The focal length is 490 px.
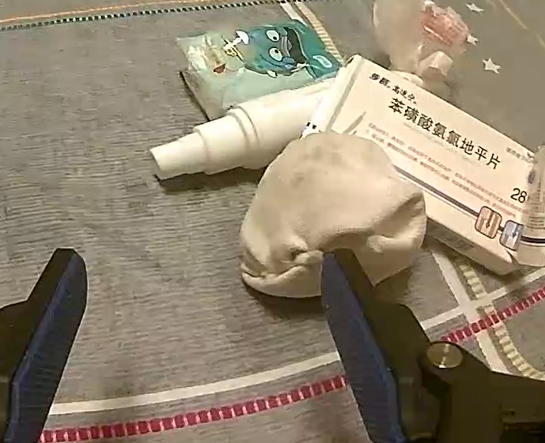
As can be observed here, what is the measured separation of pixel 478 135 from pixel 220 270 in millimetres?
126

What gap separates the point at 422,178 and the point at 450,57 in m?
0.082

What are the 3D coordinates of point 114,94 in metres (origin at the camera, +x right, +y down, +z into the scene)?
(-0.081, -0.065, 0.238)

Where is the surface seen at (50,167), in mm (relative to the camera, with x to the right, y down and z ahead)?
(-100, -22, 204)

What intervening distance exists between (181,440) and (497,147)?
175mm

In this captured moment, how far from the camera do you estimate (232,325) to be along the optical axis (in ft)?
0.591

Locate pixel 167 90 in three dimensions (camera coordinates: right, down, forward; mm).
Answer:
(-54, -67, 245)

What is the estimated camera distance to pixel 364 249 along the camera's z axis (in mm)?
156

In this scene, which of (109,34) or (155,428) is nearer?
(155,428)

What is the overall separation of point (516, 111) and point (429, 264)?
0.471 ft

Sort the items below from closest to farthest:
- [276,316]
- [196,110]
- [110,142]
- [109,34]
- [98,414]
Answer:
[98,414]
[276,316]
[110,142]
[196,110]
[109,34]

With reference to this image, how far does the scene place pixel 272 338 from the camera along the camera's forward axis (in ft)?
0.590

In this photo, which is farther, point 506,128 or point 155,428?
point 506,128

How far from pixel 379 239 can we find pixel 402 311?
60 millimetres

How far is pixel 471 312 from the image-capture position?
0.198m

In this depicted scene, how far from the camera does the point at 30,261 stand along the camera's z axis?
177 mm

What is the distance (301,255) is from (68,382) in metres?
0.092

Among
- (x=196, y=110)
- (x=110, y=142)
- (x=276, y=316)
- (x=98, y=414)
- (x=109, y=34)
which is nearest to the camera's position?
(x=98, y=414)

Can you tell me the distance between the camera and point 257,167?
218 millimetres

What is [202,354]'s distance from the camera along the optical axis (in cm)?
17.1

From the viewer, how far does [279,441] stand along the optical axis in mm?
158

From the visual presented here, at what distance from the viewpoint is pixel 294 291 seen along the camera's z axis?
17.3 centimetres

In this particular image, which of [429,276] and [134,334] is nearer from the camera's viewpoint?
[134,334]
